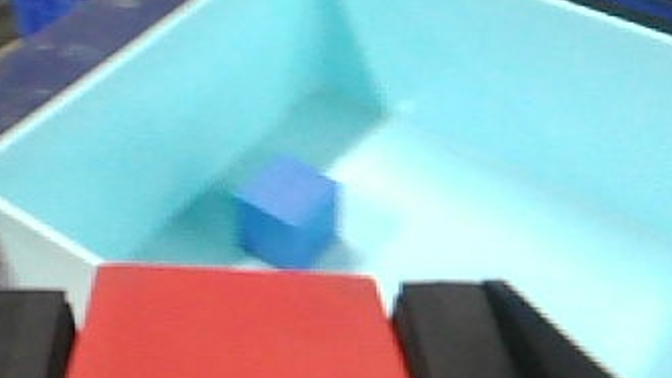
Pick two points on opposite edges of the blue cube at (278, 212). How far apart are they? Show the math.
Actual size ≈ 4.4 cm
Opposite edges: (237, 212), (337, 212)
Size in the image = 337 − 237 = 100 px
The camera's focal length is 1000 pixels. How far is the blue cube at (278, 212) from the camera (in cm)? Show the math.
Distance from the camera = focal length × actual size ÷ size in the image = 1000 × 4.4 ÷ 100 = 44.0 cm
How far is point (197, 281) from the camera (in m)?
0.117
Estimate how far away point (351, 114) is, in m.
0.528
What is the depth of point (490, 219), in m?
0.467
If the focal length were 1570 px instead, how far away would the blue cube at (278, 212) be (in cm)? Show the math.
Distance from the camera = focal length × actual size ÷ size in the image = 1570 × 4.4 ÷ 100 = 69.1 cm
